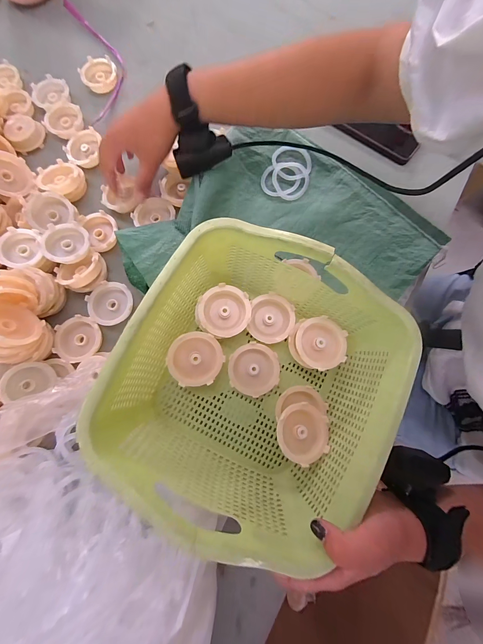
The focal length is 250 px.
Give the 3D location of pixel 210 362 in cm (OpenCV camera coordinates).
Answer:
(-3.5, 4.5, 28.4)

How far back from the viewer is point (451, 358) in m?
0.354

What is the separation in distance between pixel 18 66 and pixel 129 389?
59.1cm

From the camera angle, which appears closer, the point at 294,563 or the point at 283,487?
the point at 294,563

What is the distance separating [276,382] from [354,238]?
22.9cm

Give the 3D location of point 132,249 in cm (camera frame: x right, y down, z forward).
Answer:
(-13.5, -9.0, 31.2)

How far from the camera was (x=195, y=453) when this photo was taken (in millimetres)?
275

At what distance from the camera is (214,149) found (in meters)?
0.304

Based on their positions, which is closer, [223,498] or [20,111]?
[223,498]

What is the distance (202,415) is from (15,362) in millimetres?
222

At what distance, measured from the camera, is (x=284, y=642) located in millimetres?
620

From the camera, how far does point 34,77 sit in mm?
434

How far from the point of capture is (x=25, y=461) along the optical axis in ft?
0.869

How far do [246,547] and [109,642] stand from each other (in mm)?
102

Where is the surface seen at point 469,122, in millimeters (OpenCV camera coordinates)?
(156, -137, 173)

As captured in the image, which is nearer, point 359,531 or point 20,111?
point 359,531

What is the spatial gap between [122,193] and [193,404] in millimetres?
312

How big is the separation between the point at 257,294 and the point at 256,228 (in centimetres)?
10.1

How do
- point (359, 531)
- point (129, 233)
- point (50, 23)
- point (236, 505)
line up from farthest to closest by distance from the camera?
point (50, 23) → point (129, 233) → point (236, 505) → point (359, 531)

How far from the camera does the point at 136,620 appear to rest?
0.580ft

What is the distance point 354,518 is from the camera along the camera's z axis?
19.7 cm

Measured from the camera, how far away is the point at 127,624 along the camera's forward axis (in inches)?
6.84

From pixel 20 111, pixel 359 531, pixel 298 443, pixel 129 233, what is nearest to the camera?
pixel 359 531
